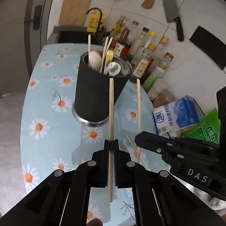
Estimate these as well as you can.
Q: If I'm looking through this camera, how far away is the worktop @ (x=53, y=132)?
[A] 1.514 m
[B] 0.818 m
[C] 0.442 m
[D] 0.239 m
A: D
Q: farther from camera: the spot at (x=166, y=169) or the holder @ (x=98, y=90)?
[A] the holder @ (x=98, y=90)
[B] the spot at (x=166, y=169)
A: B
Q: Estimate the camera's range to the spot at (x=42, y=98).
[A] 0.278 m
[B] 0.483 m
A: A
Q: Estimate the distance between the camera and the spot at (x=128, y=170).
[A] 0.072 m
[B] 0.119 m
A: A
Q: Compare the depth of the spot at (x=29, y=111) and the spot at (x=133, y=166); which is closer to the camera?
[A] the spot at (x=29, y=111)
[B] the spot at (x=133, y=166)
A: B
